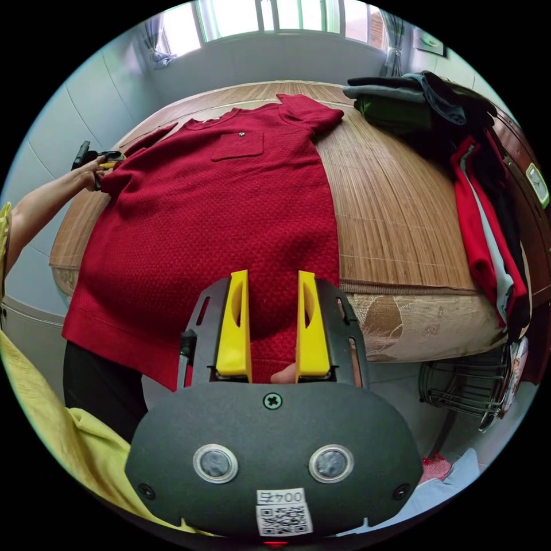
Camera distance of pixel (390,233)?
Estimated at 18.5cm.
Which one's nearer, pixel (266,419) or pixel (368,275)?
Pretty sure it's pixel (266,419).
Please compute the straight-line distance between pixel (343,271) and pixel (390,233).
Best guess: 10.0cm.
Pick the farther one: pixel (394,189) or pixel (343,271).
I think pixel (394,189).
